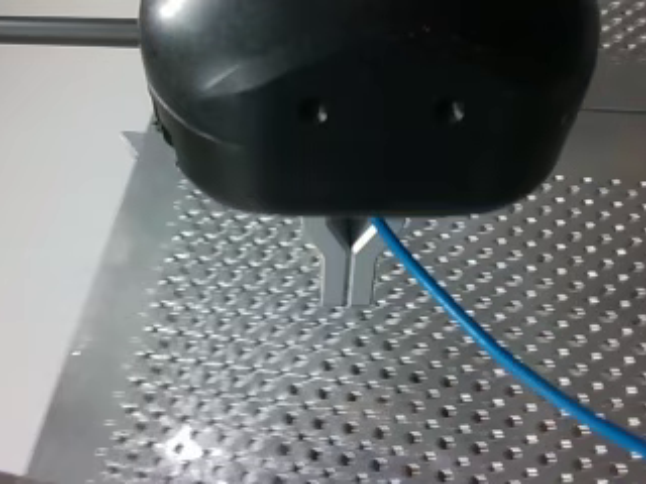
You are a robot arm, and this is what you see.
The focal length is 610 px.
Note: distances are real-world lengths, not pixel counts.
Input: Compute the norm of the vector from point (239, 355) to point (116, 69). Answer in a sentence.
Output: Point (116, 69) lies at a distance from point (239, 355) of about 34.3 centimeters.
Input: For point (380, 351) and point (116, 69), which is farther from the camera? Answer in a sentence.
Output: Comparing point (116, 69) and point (380, 351), the more distant object is point (116, 69).
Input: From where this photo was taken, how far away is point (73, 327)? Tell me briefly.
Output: Point (73, 327) has a depth from the camera of 46.5 centimeters.
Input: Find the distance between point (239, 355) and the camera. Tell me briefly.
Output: The z-distance from the camera to point (239, 355) is 42.7 centimeters.
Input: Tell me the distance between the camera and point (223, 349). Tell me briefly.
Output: The camera is separated from point (223, 349) by 43.1 centimeters.
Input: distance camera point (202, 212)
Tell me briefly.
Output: The range from the camera to point (202, 212) is 49.1 centimeters.
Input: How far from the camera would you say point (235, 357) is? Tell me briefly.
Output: The camera is separated from point (235, 357) by 42.7 centimeters.
